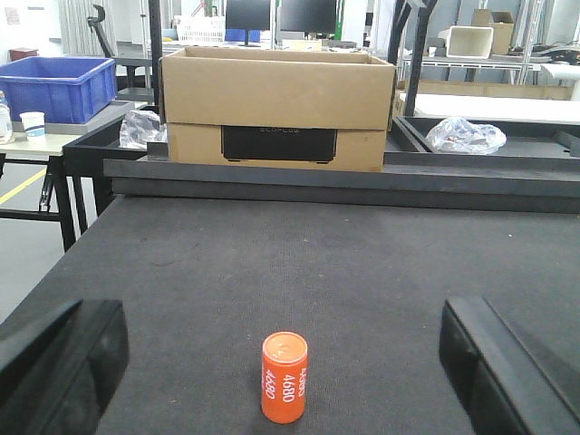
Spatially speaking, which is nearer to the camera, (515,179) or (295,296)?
(295,296)

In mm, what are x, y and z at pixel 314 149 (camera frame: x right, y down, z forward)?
(73, -104, 956)

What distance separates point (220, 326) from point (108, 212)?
0.431m

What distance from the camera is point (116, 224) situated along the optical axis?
0.855 m

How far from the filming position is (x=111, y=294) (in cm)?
65.0

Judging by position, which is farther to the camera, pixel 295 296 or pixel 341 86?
pixel 341 86

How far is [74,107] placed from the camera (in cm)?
147.4

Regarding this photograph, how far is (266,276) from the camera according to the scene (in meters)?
0.703

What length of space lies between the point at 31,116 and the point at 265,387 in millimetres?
1277

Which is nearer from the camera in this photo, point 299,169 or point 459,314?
point 459,314

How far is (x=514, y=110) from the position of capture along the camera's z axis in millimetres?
2219

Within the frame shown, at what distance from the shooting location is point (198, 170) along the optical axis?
0.934m

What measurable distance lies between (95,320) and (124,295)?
59.4 centimetres

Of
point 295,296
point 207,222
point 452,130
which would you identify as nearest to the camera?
point 295,296

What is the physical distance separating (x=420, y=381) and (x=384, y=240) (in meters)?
0.335

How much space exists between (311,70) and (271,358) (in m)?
0.608

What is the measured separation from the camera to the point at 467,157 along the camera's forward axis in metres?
1.186

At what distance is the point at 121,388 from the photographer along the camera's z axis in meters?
0.496

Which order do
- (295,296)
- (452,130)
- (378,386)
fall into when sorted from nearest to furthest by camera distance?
(378,386), (295,296), (452,130)

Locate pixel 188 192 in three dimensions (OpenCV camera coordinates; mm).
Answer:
(-196, -13, 962)

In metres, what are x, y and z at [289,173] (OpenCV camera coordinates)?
(0.019, -0.052, 0.938)

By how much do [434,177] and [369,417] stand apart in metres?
0.591

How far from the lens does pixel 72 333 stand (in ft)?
0.293
